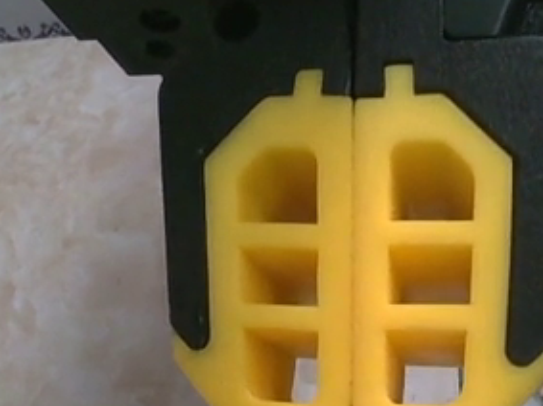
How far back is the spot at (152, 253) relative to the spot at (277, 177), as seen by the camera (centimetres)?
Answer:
39.4 cm behind.
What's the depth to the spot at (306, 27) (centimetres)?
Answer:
Its depth is about 10.2 cm.
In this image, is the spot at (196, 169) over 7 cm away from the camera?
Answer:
yes
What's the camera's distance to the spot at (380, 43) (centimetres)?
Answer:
Around 9.8 cm.
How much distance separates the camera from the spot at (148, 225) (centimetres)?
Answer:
Its depth is about 51.9 cm.
